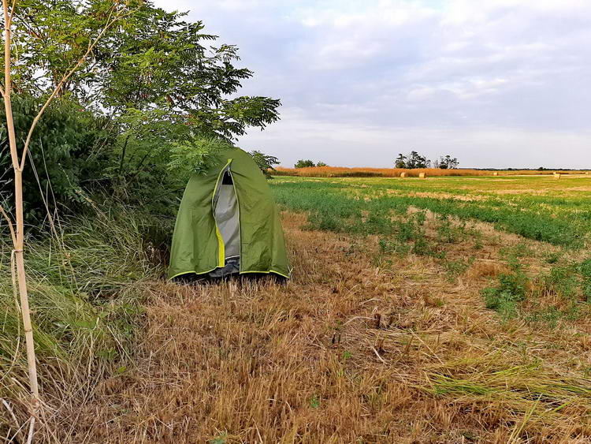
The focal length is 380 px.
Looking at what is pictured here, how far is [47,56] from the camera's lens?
6.66 m

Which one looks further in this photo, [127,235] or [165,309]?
[127,235]

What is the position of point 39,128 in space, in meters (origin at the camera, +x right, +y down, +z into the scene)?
(-3.20, -1.17, 4.70)

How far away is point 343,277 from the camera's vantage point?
5438mm

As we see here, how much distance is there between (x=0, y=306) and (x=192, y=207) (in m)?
2.17

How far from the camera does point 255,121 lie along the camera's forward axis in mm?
7160

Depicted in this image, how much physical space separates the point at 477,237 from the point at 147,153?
6.96m

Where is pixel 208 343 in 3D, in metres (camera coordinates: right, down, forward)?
(-0.78, 1.09, 3.38)

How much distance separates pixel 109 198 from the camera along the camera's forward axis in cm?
577

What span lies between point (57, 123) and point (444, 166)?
254 feet

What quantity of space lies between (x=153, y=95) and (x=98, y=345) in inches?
210

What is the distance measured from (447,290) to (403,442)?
3184mm

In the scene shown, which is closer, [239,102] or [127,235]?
[127,235]

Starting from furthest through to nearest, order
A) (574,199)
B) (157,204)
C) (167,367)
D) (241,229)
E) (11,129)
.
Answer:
(574,199) → (157,204) → (241,229) → (167,367) → (11,129)

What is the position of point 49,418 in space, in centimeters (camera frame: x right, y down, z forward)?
(-153, 122, 233)

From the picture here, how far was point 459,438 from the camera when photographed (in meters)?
2.39

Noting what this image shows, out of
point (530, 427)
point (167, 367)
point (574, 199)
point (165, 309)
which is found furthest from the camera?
point (574, 199)

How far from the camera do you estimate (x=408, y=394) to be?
109 inches

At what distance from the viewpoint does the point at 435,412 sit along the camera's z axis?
8.55 ft

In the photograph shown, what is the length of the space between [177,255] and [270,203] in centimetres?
133

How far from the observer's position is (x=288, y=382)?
2.73 meters

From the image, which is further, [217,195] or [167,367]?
[217,195]

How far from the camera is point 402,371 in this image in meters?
3.12
